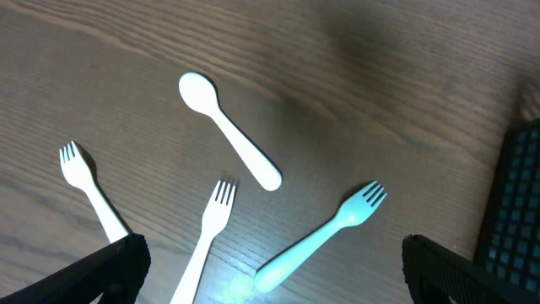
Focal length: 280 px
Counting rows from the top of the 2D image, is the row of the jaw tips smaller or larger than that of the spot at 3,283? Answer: smaller
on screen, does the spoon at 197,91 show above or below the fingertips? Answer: above
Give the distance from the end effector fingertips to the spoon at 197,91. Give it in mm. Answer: 238 millimetres
